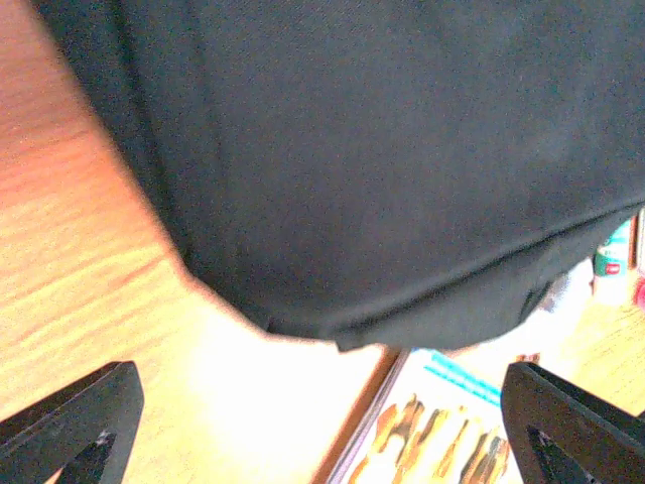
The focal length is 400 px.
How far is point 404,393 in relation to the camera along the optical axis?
222 mm

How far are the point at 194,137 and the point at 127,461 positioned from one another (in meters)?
0.079

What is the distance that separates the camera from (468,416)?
252mm

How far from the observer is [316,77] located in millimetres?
118

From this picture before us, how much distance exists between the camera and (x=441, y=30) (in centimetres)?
13.4

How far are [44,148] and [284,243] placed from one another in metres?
0.098

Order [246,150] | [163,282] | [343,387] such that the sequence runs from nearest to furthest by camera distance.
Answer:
[246,150] → [163,282] → [343,387]

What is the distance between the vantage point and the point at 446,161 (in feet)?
0.451

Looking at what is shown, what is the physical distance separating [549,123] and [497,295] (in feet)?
0.246

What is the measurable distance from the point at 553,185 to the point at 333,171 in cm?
10.2

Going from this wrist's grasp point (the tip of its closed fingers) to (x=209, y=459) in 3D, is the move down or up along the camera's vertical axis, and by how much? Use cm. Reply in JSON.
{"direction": "down", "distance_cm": 6.9}

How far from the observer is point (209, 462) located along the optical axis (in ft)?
0.620

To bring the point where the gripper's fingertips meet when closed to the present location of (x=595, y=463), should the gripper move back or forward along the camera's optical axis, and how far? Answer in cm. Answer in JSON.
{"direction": "back", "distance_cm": 3.2}

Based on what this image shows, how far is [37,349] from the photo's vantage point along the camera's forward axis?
0.489ft

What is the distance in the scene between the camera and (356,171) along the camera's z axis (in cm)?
12.2

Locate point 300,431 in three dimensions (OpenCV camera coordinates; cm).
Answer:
(-0.9, 9.9, 20.9)

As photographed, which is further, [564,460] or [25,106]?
[25,106]

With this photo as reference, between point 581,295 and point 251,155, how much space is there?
7.89 inches

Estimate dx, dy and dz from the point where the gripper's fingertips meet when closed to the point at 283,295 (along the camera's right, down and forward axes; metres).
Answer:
(-0.011, -0.020, 0.016)

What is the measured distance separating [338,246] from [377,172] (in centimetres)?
2.7

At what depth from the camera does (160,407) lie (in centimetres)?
17.4

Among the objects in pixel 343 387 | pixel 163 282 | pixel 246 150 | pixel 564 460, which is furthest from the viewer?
pixel 343 387

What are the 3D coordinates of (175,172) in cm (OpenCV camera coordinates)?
(-3.6, -1.8, 9.9)

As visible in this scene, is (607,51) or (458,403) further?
(458,403)

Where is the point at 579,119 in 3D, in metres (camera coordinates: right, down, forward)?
(0.113, -0.054, 0.169)

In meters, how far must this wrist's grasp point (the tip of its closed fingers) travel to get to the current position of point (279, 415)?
0.121

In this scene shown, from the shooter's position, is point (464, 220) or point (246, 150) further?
point (464, 220)
